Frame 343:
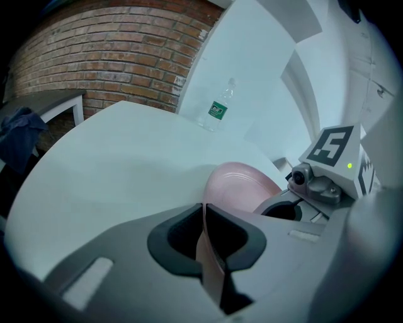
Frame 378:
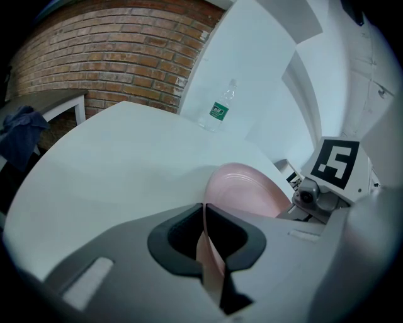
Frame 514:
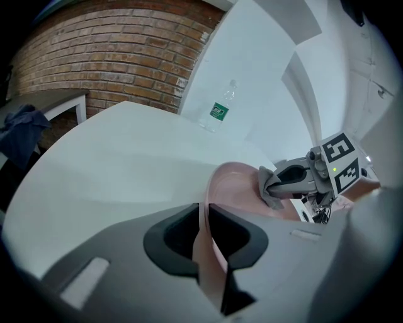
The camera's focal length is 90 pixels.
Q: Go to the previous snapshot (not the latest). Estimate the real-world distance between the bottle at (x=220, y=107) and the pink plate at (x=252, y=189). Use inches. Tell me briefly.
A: Roughly 11.8 in in a straight line.
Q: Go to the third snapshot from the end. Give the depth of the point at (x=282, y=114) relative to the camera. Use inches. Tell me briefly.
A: Its depth is about 29.1 in.
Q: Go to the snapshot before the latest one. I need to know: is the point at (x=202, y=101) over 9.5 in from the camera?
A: yes
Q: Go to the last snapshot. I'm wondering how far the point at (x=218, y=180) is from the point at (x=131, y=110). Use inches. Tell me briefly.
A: My estimate is 13.9 in.
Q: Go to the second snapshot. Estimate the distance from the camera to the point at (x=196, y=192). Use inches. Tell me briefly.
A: Its depth is about 6.1 in.
